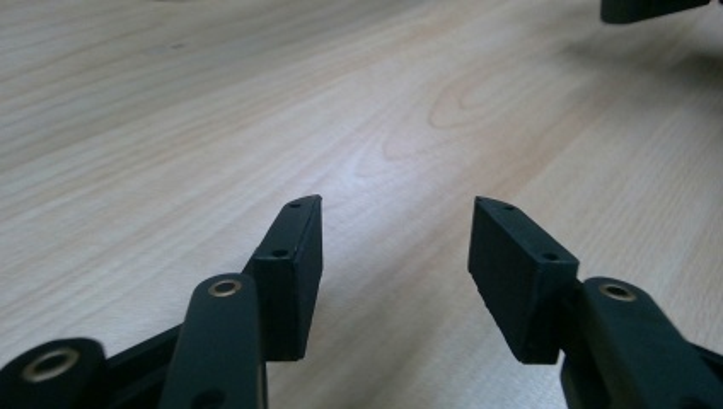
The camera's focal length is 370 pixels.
Q1. How far apart are the point at 367,258 and the point at 415,282 in real space, point to point?
A1. 1.8 cm

Q2. Which has more distance from the camera: the point at 401,53 or the point at 367,258?
1. the point at 401,53
2. the point at 367,258
A2. 1.

Q3. Say the depth of the point at 503,126.
1. 7.8 cm
2. 17.0 cm
A3. 2.

Q4. How far apart are the point at 503,126 and the point at 699,273 in real space, point to point?
1. 9.3 cm
2. 19.4 cm
A4. 1.

